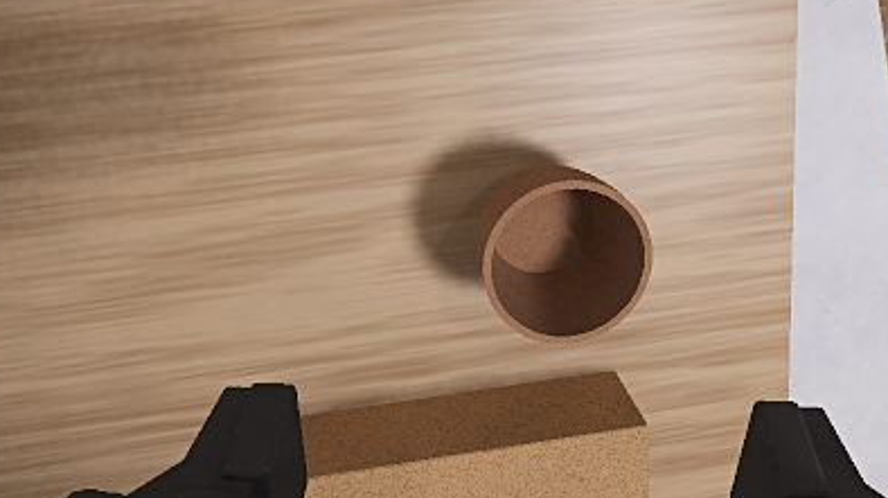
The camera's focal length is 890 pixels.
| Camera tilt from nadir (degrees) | 20 deg |
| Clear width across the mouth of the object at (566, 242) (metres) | 0.062 metres |
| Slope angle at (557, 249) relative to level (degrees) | 0 deg |
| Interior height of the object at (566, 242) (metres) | 0.054 metres |
